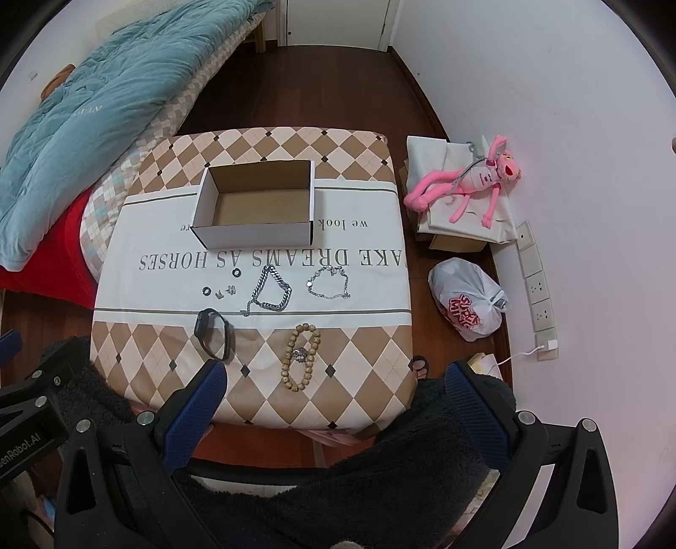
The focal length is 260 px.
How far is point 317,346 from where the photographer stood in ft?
1.177

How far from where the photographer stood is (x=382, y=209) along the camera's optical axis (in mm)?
447

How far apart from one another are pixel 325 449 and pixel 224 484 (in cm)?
46.8

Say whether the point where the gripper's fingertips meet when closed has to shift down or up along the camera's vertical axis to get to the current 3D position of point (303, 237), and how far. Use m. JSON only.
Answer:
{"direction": "up", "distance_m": 0.110}

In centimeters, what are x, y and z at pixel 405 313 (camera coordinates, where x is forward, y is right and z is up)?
(39.1, 10.7, -4.2)

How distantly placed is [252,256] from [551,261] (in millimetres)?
786

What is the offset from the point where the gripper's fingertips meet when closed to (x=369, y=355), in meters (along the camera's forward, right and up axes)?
(0.238, 0.047, -0.063)

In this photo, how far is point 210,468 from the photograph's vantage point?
1.042 feet

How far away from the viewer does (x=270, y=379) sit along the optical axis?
1.123 feet

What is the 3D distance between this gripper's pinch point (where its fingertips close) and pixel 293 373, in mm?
243

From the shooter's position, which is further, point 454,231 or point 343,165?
point 454,231

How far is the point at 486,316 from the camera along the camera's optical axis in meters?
0.687

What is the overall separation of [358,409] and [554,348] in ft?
2.049

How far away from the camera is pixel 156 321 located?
0.346 meters

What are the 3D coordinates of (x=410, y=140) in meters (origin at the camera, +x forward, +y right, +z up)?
(0.857, 0.285, 0.561)

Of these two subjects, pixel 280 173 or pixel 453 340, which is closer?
pixel 280 173

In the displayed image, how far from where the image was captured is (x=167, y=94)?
44.2 centimetres

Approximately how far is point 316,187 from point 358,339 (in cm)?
27.5

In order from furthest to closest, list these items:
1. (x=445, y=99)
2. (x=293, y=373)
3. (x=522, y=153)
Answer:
1. (x=445, y=99)
2. (x=522, y=153)
3. (x=293, y=373)

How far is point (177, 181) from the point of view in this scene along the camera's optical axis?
0.430m

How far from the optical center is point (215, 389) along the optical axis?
93mm

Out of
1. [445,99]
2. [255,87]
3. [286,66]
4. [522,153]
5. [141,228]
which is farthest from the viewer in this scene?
[286,66]

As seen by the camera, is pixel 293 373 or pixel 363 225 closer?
pixel 293 373

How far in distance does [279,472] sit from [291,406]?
0.138 m

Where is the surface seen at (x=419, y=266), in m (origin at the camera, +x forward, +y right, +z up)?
(0.919, 0.305, 0.074)

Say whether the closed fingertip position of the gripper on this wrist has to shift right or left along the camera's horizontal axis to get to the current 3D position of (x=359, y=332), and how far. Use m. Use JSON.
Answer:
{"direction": "right", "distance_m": 0.033}

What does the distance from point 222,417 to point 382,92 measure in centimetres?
178.0
